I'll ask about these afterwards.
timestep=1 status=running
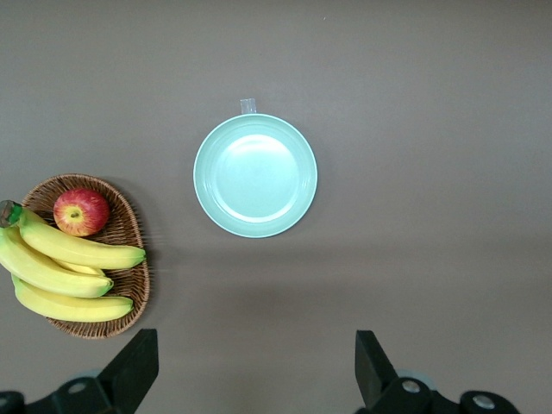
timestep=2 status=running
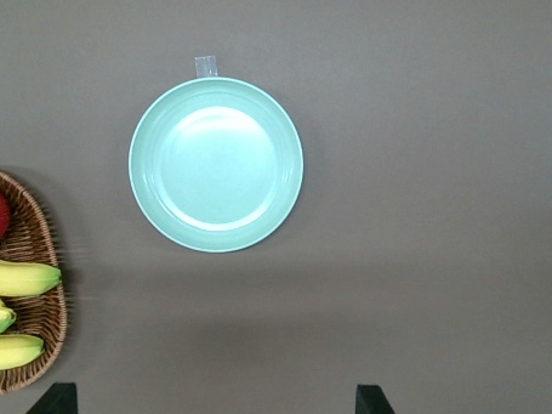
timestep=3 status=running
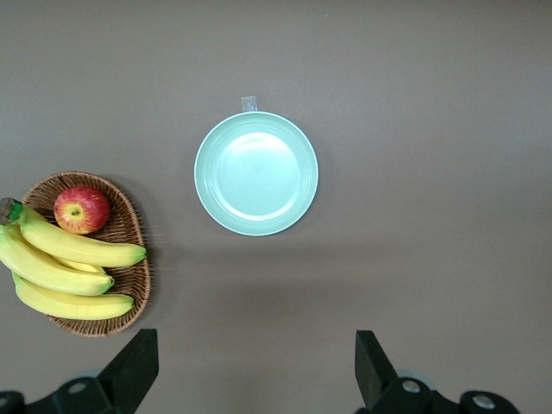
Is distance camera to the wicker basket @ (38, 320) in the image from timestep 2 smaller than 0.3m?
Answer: no
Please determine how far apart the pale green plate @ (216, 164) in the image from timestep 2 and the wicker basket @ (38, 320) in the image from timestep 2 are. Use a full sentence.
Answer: The wicker basket @ (38, 320) in the image from timestep 2 lies at a distance from the pale green plate @ (216, 164) in the image from timestep 2 of about 0.289m.
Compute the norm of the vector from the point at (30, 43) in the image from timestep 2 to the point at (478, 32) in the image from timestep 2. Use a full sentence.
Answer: distance from the point at (30, 43) in the image from timestep 2 to the point at (478, 32) in the image from timestep 2 is roughly 0.519m
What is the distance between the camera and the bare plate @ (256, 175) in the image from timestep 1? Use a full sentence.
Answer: The bare plate @ (256, 175) in the image from timestep 1 lies at roughly 0.552m from the camera.
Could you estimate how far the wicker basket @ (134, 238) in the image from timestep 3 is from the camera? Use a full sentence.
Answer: The distance between the lens and the wicker basket @ (134, 238) in the image from timestep 3 is 0.552m.
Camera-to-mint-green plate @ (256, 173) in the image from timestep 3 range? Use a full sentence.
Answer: The distance between the lens and the mint-green plate @ (256, 173) in the image from timestep 3 is 0.550m.
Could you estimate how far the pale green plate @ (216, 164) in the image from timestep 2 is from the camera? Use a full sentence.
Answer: In camera coordinates, the pale green plate @ (216, 164) in the image from timestep 2 has a depth of 0.548m.
